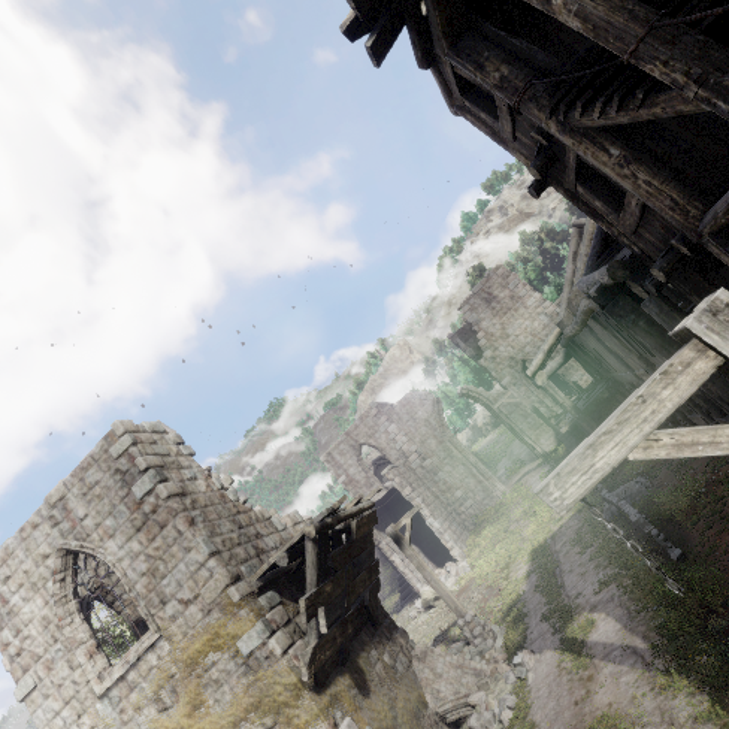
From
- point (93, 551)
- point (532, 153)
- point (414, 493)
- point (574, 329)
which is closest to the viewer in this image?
point (532, 153)

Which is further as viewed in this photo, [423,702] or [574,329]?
[574,329]

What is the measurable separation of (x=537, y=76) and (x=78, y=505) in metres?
13.0

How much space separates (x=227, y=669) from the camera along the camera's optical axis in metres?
9.78

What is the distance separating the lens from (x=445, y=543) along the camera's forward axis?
27.0 m

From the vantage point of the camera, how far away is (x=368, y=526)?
14.2 m

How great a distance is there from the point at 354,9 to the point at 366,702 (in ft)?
42.6

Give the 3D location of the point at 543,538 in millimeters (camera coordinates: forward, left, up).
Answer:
(19462, -7119, -6996)

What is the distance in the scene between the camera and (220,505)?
12.2 m

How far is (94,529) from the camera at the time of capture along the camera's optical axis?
11.2 metres

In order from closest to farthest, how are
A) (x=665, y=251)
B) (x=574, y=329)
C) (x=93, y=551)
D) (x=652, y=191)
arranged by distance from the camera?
(x=652, y=191) → (x=665, y=251) → (x=93, y=551) → (x=574, y=329)

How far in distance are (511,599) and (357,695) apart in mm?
8004

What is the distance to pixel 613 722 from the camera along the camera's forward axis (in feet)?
27.8

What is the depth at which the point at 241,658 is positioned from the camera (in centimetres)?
974

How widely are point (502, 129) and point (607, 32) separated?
4.31 metres

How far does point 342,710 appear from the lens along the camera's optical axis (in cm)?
975

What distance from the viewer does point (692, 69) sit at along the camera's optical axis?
4.65 metres

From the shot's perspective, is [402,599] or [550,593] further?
[402,599]

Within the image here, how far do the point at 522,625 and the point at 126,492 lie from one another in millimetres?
11751

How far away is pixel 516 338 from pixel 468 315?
11.6 feet

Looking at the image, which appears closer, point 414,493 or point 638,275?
point 638,275

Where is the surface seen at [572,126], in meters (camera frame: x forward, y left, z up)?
(7.13, -3.04, 3.49)

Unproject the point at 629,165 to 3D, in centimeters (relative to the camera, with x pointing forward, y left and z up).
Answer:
(683, -369, 278)
